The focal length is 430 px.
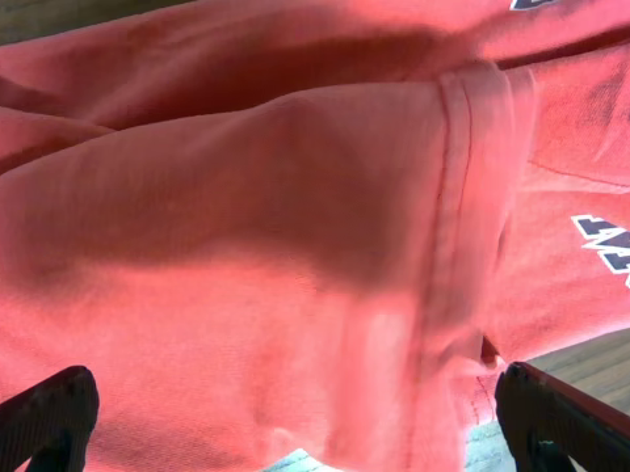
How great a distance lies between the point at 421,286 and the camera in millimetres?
142

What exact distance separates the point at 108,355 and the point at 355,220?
9.8 cm

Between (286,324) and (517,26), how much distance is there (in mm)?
146

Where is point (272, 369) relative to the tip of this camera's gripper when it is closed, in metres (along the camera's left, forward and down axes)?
(0.011, 0.058, 0.014)

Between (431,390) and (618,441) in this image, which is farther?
(431,390)

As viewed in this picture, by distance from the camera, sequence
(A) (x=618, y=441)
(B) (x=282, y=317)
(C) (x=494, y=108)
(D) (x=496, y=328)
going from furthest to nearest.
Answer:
(D) (x=496, y=328), (B) (x=282, y=317), (C) (x=494, y=108), (A) (x=618, y=441)

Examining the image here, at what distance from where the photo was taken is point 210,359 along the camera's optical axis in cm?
15.2

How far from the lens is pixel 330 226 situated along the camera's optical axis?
136mm

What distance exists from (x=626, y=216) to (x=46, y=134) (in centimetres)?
23.3

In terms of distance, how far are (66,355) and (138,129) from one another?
8.3cm

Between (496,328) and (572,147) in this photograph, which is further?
(496,328)

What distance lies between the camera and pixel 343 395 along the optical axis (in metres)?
0.153

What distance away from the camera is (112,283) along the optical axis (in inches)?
5.32

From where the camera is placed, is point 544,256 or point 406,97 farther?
point 544,256

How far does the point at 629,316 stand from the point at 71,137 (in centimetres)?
24.0

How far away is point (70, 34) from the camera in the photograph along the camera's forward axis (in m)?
0.156

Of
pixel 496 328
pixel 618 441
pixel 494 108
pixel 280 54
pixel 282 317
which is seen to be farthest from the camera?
pixel 496 328

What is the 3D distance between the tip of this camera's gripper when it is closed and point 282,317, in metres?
0.052

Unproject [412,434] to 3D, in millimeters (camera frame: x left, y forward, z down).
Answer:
(-36, 157, 73)

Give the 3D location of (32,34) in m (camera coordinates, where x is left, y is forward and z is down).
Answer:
(0.108, 0.158, -0.077)

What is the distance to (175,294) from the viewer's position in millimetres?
140

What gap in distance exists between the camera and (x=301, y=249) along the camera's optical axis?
0.452ft

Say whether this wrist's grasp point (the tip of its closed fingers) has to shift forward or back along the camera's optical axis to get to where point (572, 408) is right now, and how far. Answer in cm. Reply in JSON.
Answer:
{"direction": "back", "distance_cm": 2.2}

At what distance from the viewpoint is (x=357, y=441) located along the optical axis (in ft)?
0.520

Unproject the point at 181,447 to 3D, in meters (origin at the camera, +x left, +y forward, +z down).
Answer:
(0.051, 0.160, 0.081)

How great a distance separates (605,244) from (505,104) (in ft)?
0.343

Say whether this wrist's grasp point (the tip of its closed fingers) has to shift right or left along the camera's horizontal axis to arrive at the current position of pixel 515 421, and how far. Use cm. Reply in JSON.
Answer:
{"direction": "right", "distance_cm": 4.7}
